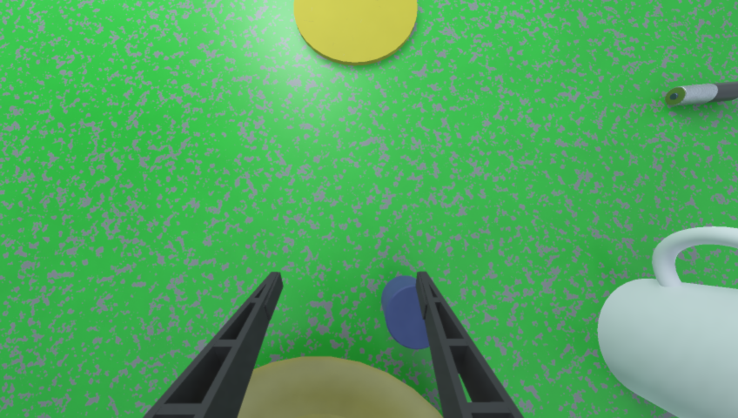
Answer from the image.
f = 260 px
The range from the camera to pixel column 173, row 232 is 19 cm.
Ranking the battery at column 702, row 93 and the cylinder at column 404, row 313 by depth, the farther comes out as the battery.
The coaster at column 355, row 28 lies at roughly 21 cm from the camera.
Along the camera's viewing axis, pixel column 300, row 165 is 20 cm out.
The camera is separated from pixel column 110, row 215 by 19 cm.
In camera coordinates, pixel column 301, row 77 has a depth of 21 cm.
